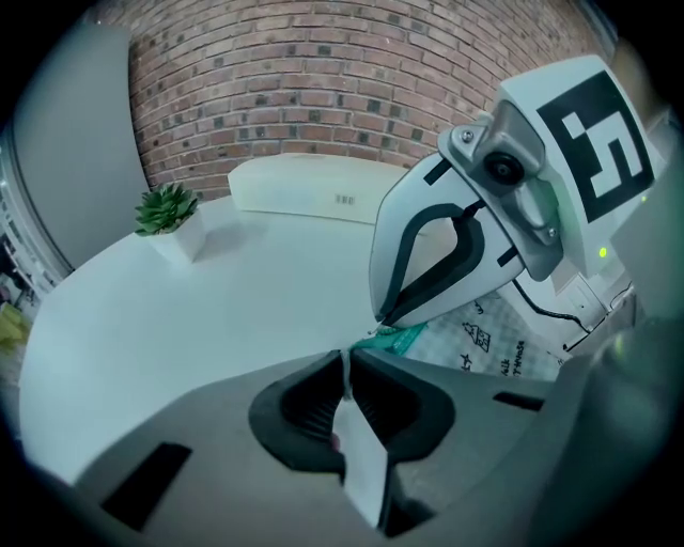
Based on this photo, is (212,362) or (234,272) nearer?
(212,362)

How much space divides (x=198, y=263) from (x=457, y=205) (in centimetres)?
24.6

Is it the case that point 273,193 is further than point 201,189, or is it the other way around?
point 201,189

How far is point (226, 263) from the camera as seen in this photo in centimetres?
15.7

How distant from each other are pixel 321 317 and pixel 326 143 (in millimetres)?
635

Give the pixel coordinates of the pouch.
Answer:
(494, 341)

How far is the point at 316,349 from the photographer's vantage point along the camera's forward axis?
0.366 feet

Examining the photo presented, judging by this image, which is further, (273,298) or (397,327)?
(273,298)

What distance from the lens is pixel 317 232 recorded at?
0.21m

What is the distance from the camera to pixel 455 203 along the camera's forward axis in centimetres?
7.6

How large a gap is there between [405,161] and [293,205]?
580 millimetres

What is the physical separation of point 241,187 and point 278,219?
0.252 feet

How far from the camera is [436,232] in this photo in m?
0.25

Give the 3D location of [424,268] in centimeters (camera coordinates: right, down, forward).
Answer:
(9.8, -0.4, 18.4)

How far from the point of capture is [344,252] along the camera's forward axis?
0.19 metres

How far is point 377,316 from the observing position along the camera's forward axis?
0.12 meters

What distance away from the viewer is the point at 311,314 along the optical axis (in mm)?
131

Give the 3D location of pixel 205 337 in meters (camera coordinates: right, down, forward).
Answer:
(-0.111, 0.053, 0.102)
